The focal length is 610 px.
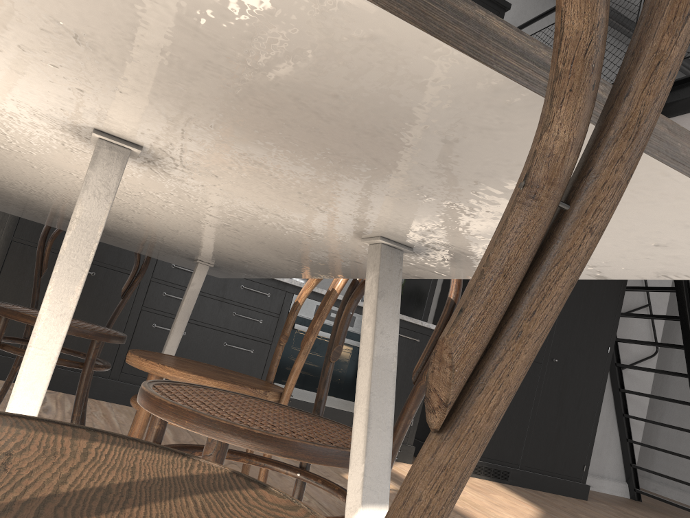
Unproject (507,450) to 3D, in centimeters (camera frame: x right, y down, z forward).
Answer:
(119, 141, 447)

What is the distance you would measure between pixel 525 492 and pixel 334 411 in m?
1.55

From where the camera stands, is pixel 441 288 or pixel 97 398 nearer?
pixel 97 398

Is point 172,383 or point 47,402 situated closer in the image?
point 172,383

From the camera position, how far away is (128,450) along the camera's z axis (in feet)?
1.82

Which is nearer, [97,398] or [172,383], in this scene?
[172,383]

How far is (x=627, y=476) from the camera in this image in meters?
5.78

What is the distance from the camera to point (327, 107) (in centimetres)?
44

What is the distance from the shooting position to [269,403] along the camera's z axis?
1273 mm

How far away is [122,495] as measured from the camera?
0.43m

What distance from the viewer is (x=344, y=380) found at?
3.93 m

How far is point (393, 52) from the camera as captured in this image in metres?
0.34

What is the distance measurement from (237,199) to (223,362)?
291cm

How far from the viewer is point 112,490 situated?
431 millimetres

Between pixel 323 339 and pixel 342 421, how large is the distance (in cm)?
55

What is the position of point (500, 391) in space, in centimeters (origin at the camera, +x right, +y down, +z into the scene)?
(7, 6, 26)

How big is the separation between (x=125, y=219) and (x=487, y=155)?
114 centimetres

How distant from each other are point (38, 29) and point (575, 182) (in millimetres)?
387

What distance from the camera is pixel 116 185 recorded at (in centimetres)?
70

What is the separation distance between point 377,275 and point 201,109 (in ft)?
1.21

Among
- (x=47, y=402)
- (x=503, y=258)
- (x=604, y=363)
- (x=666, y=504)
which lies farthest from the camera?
(x=666, y=504)

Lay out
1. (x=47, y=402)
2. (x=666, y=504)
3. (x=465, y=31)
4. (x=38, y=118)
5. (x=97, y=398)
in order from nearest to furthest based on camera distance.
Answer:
(x=465, y=31) < (x=38, y=118) < (x=47, y=402) < (x=97, y=398) < (x=666, y=504)

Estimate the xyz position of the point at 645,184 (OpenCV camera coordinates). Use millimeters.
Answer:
(206, -51, 418)
